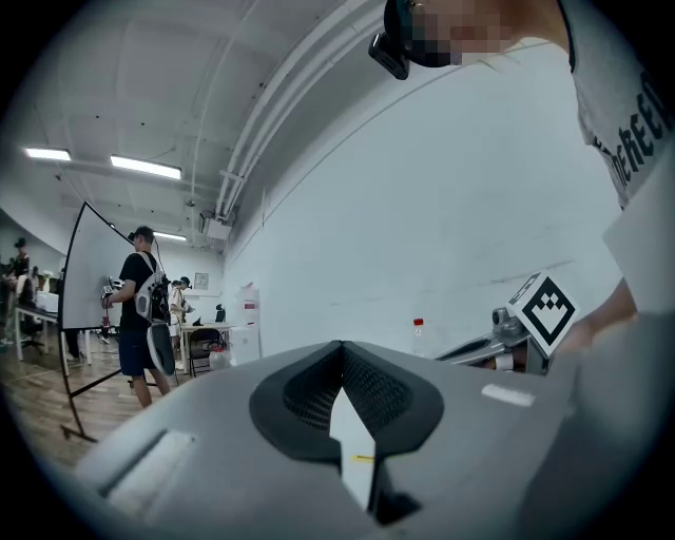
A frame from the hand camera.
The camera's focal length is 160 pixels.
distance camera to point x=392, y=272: 63.2 cm
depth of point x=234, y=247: 326.0 cm
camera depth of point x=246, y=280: 222.6 cm
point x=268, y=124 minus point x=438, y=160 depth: 62.6 cm
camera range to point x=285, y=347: 118.9 cm
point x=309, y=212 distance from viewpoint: 113.6 cm
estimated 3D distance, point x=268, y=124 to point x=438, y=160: 156.0 cm
